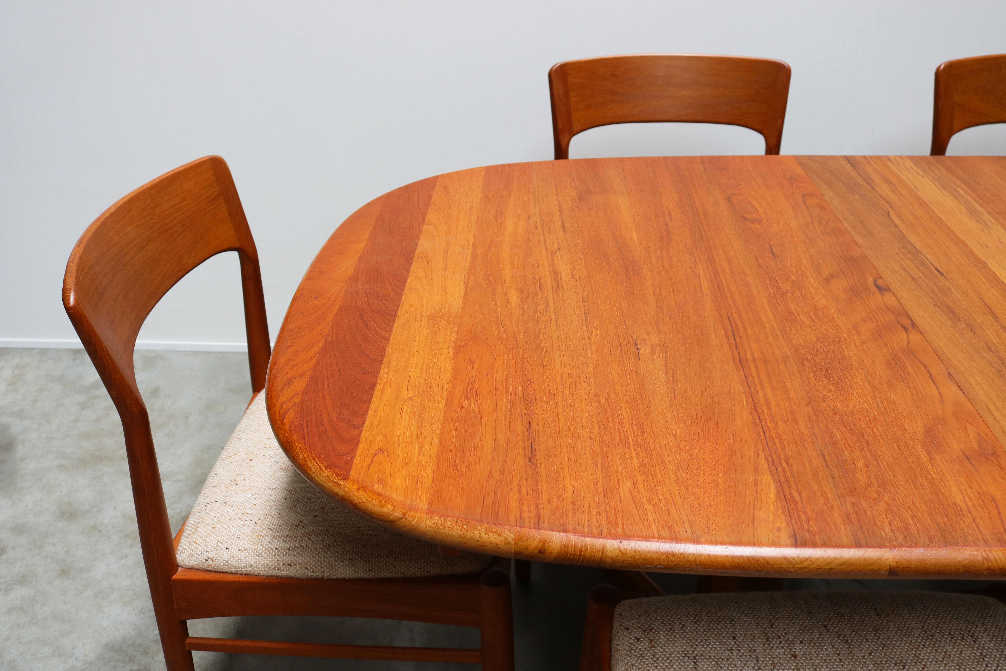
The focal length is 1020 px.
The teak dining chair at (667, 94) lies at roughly 1.85 meters from the camera.
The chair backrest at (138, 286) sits 1.29 meters from the camera.
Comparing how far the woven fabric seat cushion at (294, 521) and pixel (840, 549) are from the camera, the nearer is pixel (840, 549).
